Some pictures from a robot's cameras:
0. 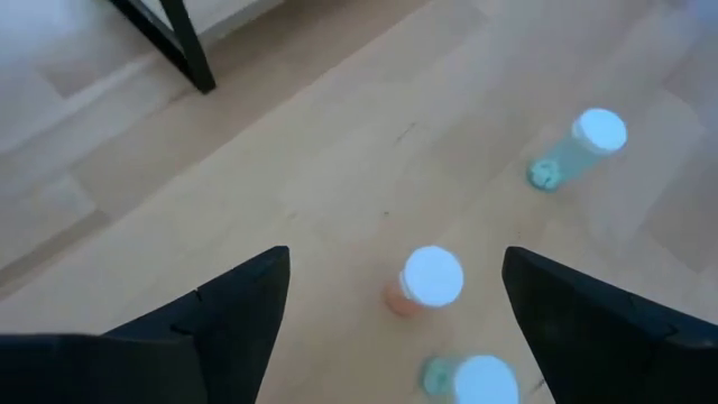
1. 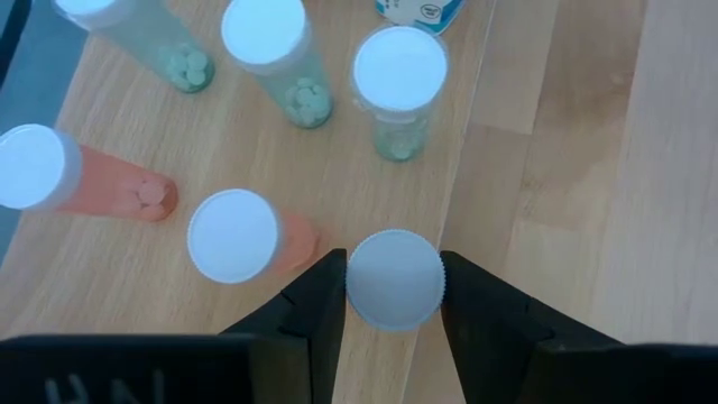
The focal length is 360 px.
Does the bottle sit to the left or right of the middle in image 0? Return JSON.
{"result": "right"}

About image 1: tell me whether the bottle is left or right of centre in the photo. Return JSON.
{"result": "left"}

